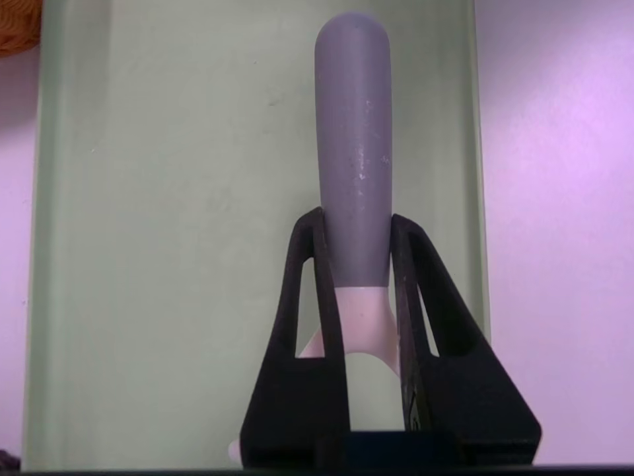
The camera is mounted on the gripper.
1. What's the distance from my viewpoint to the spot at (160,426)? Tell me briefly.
Its depth is about 25 cm.
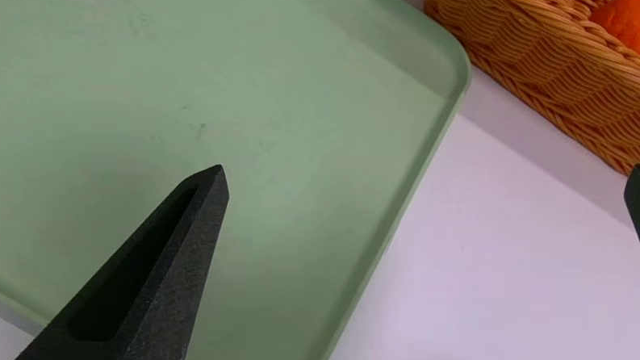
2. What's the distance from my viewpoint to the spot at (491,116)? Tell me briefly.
Its depth is about 33 cm.
